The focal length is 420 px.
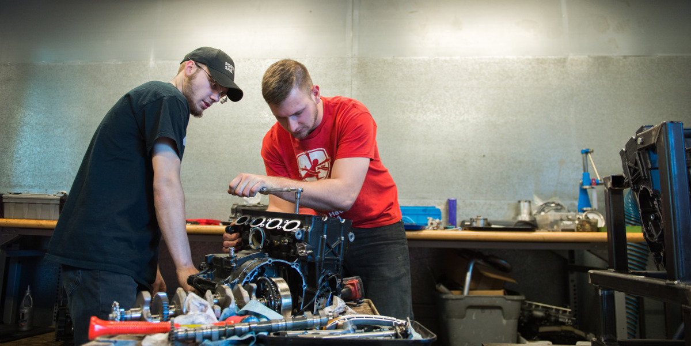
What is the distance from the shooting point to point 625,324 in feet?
8.67

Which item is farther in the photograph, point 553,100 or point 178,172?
point 553,100

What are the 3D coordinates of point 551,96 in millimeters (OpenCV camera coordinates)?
(1706, -637, 3496)

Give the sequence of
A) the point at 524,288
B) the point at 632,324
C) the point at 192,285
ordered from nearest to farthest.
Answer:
the point at 192,285
the point at 632,324
the point at 524,288

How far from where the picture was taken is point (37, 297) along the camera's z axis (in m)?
3.61

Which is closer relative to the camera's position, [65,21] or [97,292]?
[97,292]

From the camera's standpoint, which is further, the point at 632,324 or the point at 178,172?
the point at 632,324

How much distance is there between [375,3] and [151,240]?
2.91 meters

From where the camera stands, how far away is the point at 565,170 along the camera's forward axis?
11.2ft

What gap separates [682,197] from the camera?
116 centimetres

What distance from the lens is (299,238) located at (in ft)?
3.77

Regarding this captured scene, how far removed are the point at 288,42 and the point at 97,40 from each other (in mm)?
1736

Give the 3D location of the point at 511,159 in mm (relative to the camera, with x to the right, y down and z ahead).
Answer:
(1365, -111, 3465)

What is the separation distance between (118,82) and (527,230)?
354cm

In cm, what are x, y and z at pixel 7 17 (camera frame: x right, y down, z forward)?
(-312, -143, 389)

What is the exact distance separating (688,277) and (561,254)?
2.39 m

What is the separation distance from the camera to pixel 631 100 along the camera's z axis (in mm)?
3461

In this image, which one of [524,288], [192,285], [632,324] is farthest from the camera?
[524,288]

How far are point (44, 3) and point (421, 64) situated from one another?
3.49 m

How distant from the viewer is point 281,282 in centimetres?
104

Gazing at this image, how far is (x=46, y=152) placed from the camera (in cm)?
369

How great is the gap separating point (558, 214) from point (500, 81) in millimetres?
1209

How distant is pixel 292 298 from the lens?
1.20 m
